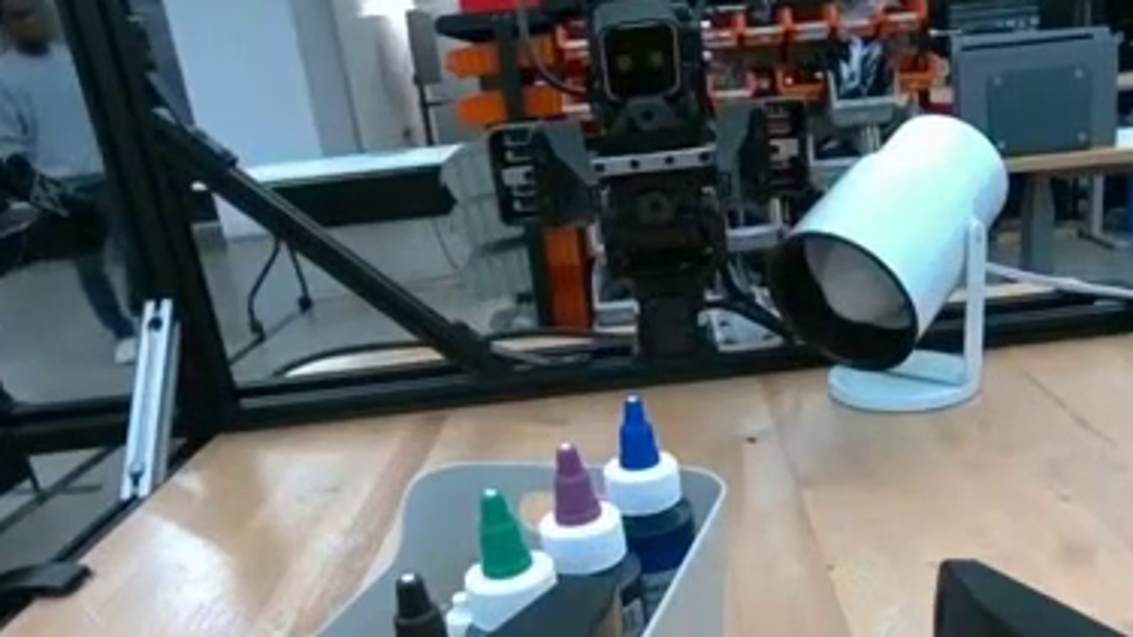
Operator: Interpolating halfway from the white lamp toward the blue bottle @ 639,475, is the new point to the left or right of where you started?
Robot: left
Operator: Which half of the frame is the worse place to drop a tool that must not touch the white lamp, left or right?
Robot: right
Operator: Stretching a string straight from the camera to each, which of the white lamp or the blue bottle @ 639,475 needs less string?
Robot: the blue bottle
Operator: With two side-by-side cameras at this spot, which would have the smaller pixel offset between views: the white lamp or the blue bottle @ 639,475?
Robot: the white lamp
